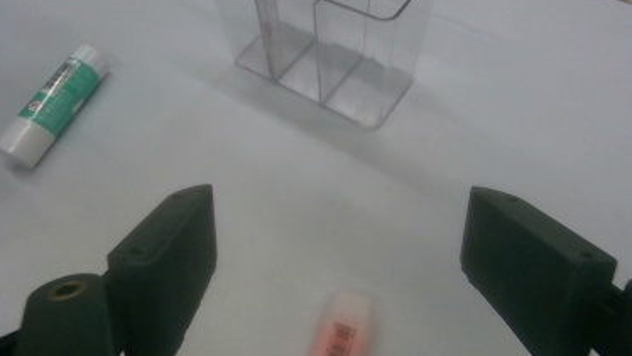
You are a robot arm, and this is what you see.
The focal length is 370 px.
Give me the direct distance from the highlighter at (340, 341) to the point at (16, 12). (Unit: cm)

That's roughly 39.9cm.

Give me the direct distance from the point at (48, 53) to the point at (141, 70). (Unit: cm)

That's roughly 9.1cm.

Give me the direct distance from the point at (279, 46) to the point at (455, 59). (Unit: cm)

That's roughly 13.3cm.

Give me the direct distance from the point at (254, 81) to the point at (139, 12). (Unit: cm)

That's roughly 14.0cm.

